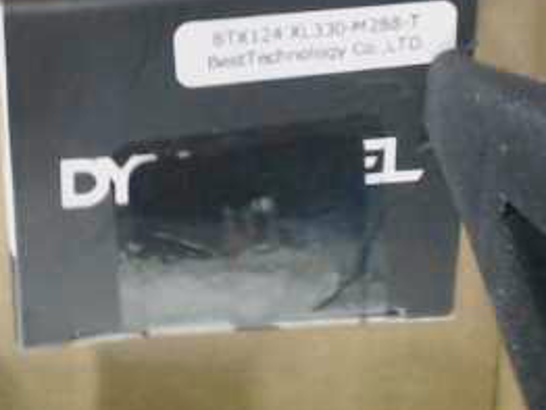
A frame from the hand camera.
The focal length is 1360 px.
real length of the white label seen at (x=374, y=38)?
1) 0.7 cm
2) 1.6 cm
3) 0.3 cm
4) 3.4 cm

4) 3.4 cm

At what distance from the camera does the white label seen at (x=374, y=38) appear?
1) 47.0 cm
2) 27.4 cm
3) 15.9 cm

3) 15.9 cm

